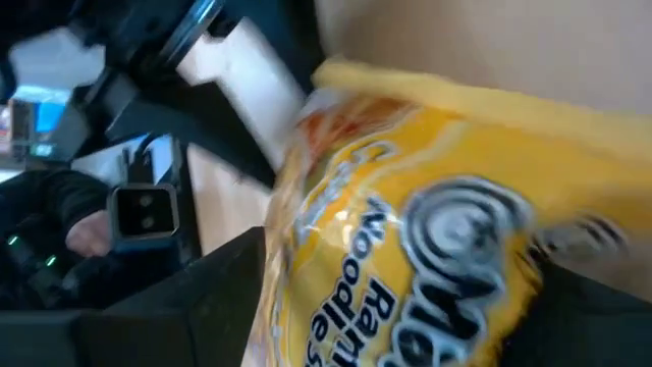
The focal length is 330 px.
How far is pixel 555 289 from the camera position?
6.3cm

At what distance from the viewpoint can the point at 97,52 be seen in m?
0.135

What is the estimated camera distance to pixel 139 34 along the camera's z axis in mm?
133

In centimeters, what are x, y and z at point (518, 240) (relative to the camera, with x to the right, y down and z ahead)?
(4.2, 1.2, 7.1)

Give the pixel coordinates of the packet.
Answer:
(408, 204)

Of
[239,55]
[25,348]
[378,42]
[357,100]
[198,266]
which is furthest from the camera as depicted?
[239,55]

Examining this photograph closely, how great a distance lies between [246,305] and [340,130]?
6.0 centimetres

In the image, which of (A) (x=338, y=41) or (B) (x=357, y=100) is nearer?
(B) (x=357, y=100)

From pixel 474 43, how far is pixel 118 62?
0.141m

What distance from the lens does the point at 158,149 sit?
0.966ft

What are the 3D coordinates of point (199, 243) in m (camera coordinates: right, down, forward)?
(-0.103, 0.049, 0.270)

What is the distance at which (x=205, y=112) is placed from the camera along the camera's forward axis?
14.5 centimetres

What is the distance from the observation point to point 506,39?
0.326ft

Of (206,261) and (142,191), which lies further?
(142,191)

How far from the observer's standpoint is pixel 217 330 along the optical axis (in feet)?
0.222

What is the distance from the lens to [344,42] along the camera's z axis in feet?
0.494

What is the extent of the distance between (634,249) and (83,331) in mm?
106
